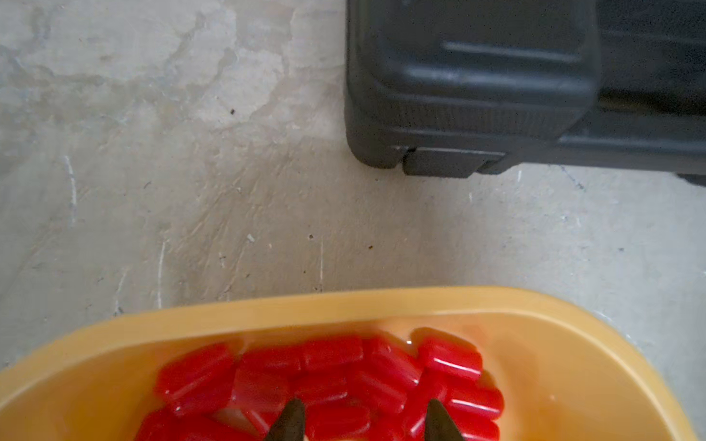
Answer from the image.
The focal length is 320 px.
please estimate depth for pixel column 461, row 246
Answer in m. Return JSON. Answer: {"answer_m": 0.137}
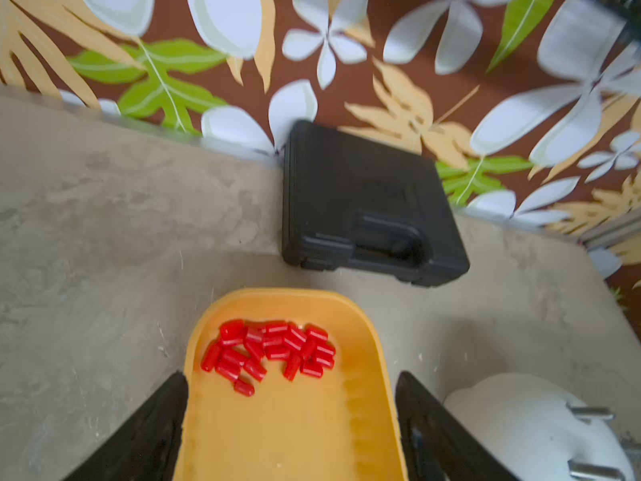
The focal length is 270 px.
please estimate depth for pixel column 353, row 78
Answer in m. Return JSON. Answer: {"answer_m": 0.336}
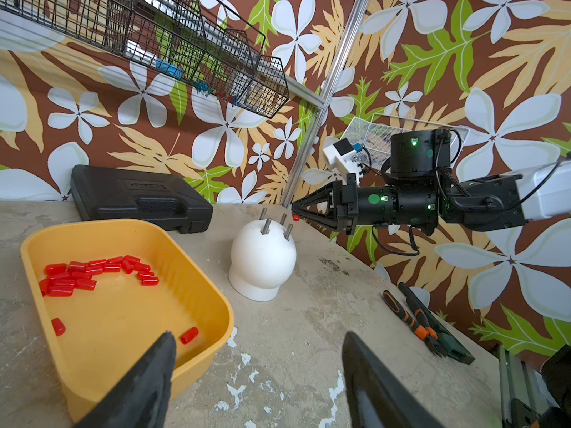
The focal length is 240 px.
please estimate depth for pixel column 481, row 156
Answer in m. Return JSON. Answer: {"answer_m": 0.651}
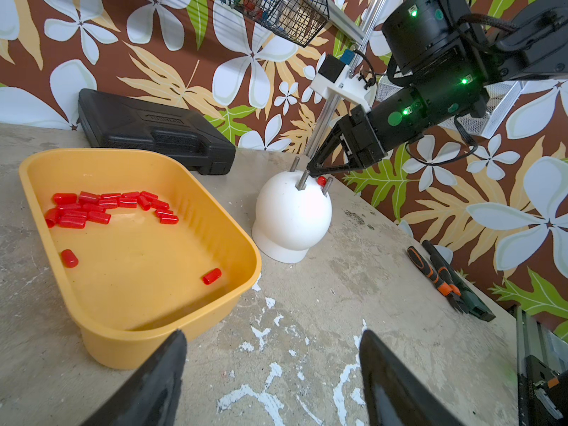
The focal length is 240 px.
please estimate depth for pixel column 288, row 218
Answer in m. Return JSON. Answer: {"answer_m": 0.330}
